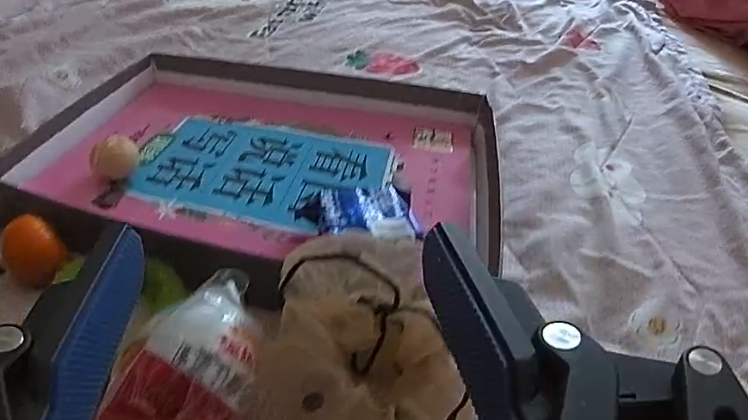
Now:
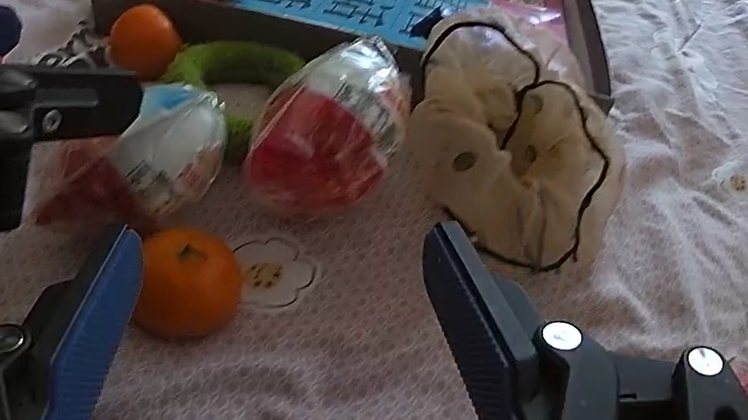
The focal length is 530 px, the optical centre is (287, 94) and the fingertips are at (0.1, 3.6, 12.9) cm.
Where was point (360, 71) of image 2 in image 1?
[199, 328]
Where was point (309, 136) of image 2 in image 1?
[150, 398]
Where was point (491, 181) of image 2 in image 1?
[344, 411]
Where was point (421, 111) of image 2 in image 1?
[272, 349]
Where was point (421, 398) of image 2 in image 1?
out of view
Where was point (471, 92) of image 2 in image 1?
[324, 325]
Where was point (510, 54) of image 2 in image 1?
[367, 280]
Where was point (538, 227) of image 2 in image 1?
out of view
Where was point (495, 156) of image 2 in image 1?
[344, 393]
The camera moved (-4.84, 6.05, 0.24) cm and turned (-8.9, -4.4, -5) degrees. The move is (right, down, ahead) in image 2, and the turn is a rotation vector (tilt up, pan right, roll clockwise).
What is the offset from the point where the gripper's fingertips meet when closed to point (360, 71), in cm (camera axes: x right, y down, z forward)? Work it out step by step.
In image 1: (199, 328)
Lens distortion: too large to triangulate
Depth by eye ~ 18.3 cm
Right of the camera = (x - centre x) * depth / focal length = (360 - 287) * 18.3 / 530 = 2.5 cm
Down from the camera = (y - centre y) * depth / focal length = (71 - 94) * 18.3 / 530 = -0.8 cm
Offset = (right, down, depth) - fingertips = (2.5, -0.8, 18.3) - (0.1, 3.6, 12.9) = (2.4, -4.4, 5.4) cm
If I closed now, would that point be between the fingertips? no
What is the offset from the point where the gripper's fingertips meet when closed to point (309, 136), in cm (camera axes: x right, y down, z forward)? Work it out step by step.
In image 1: (150, 398)
Lens distortion: too large to triangulate
Depth by eye ~ 16.8 cm
Right of the camera = (x - centre x) * depth / focal length = (309 - 287) * 16.8 / 530 = 0.7 cm
Down from the camera = (y - centre y) * depth / focal length = (136 - 94) * 16.8 / 530 = 1.3 cm
Offset = (right, down, depth) - fingertips = (0.7, 1.3, 16.8) - (0.1, 3.6, 12.9) = (0.6, -2.3, 3.9) cm
If I closed now, would that point be between the fingertips? no
